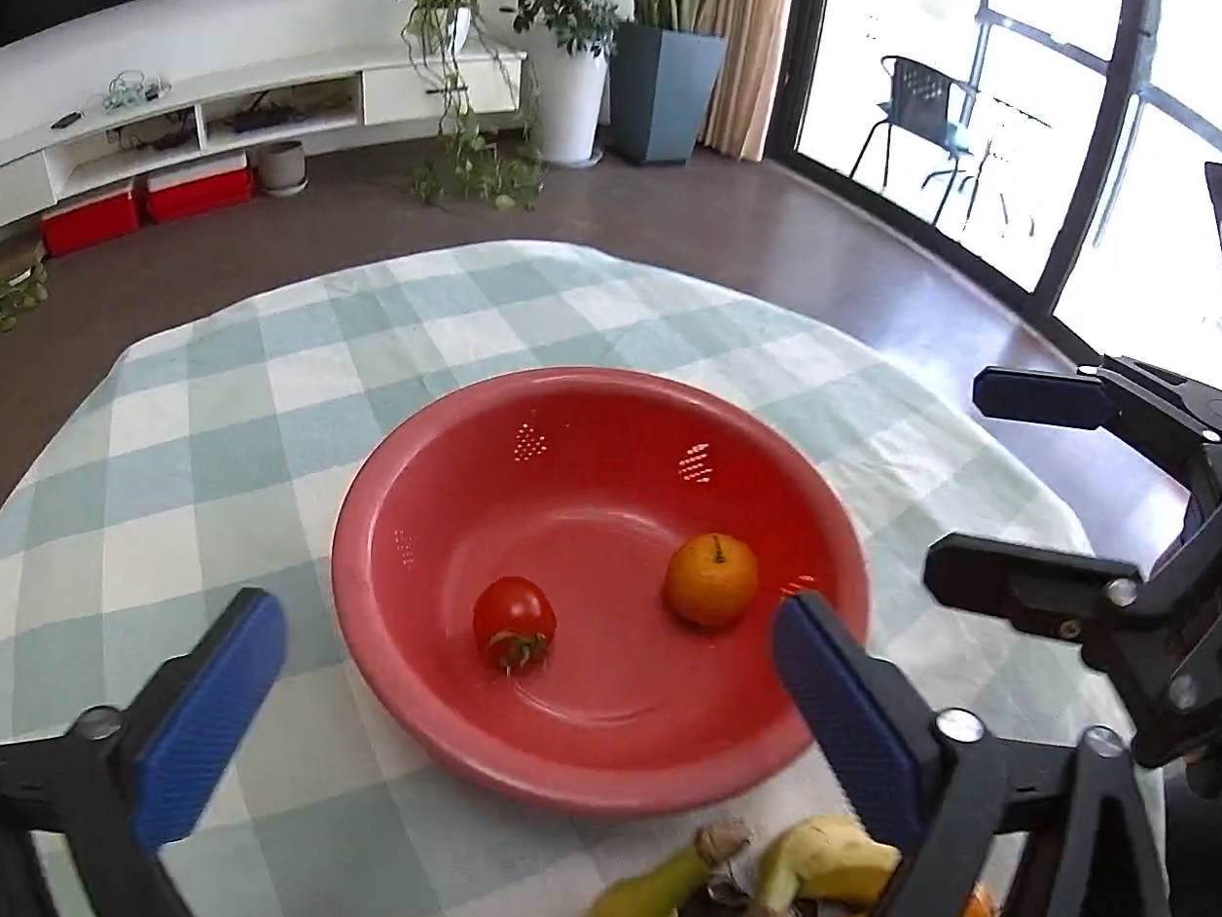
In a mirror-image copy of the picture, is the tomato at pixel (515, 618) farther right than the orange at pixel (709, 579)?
yes
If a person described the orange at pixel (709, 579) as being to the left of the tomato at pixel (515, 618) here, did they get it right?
no
